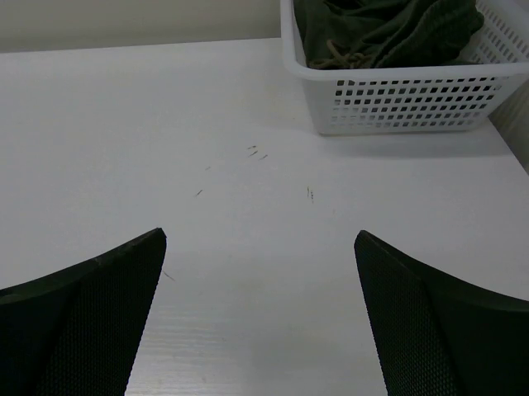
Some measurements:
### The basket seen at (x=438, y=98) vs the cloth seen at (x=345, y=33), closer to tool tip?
the basket

